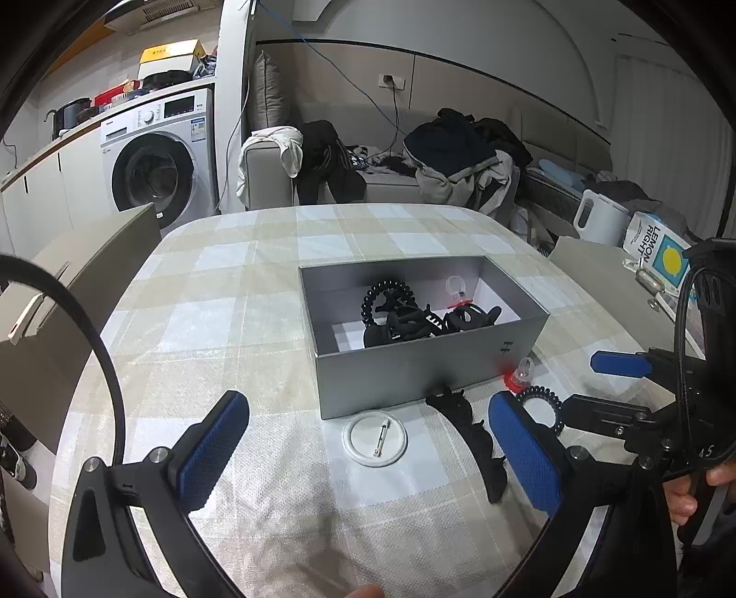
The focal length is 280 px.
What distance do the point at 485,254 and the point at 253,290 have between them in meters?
0.344

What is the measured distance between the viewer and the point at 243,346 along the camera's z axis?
0.756 feet

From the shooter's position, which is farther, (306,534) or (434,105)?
(434,105)

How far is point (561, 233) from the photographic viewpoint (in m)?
1.560

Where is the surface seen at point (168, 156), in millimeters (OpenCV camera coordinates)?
(-890, -701, 879)

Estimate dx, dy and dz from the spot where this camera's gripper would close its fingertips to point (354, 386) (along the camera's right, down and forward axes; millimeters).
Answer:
(-8, 9, 37)

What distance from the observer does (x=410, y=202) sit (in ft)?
3.849

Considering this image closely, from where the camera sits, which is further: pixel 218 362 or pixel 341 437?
pixel 218 362

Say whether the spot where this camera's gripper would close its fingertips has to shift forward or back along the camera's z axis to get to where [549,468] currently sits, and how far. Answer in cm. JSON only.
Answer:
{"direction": "back", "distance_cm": 7.2}

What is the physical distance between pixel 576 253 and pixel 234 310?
52.8 cm

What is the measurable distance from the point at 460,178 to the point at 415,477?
50.34 inches

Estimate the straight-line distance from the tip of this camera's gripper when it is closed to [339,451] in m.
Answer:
0.066

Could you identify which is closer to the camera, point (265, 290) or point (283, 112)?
point (265, 290)

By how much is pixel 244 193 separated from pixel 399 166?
73.0 cm

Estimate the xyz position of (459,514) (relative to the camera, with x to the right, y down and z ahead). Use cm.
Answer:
(5.5, 12.1, 13.3)

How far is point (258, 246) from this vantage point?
379 millimetres

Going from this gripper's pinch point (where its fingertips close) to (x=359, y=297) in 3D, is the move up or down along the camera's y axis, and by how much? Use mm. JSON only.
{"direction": "up", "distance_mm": 49}

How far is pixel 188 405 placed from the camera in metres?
0.175

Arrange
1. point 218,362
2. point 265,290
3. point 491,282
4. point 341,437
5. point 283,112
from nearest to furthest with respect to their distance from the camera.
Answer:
point 341,437 → point 218,362 → point 491,282 → point 265,290 → point 283,112

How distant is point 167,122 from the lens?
77.1cm

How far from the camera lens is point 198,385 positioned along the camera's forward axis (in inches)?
7.51

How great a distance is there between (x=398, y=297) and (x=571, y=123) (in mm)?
2937

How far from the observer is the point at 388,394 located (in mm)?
185

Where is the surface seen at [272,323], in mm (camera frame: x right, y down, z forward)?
(-90, 9, 256)

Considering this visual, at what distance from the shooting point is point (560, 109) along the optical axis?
5.160 feet

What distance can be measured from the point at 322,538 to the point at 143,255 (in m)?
0.549

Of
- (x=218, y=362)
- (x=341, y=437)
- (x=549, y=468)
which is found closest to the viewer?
(x=549, y=468)
